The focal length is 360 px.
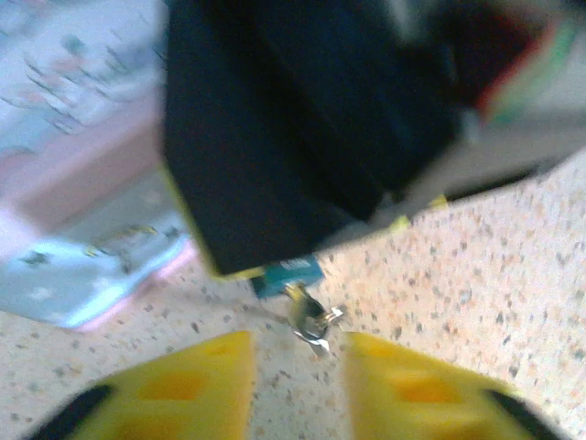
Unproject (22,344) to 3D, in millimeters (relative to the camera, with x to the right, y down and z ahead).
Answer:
(-110, 51, 144)

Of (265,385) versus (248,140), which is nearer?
(248,140)

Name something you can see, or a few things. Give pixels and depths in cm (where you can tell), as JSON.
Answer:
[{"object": "tiny blue padlock", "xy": [286, 271], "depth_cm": 10.3}, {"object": "key", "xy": [313, 323]}]

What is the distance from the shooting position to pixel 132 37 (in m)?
0.11

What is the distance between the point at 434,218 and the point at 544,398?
7.2 cm

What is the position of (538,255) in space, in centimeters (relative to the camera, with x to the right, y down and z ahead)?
(9.7, 1.4, 13.9)

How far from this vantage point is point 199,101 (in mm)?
65

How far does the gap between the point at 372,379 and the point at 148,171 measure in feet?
0.28

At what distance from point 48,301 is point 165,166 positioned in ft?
0.23

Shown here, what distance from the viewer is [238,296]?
144mm

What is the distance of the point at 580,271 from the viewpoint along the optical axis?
0.442 ft

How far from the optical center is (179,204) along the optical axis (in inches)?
3.16

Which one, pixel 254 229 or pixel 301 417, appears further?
pixel 301 417

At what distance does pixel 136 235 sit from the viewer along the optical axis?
4.80 inches

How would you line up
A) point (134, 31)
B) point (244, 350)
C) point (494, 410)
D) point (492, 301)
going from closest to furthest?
point (494, 410), point (244, 350), point (134, 31), point (492, 301)

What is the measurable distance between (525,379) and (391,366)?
0.08 m

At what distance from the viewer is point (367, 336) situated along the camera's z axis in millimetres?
85

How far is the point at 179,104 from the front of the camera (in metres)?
0.07
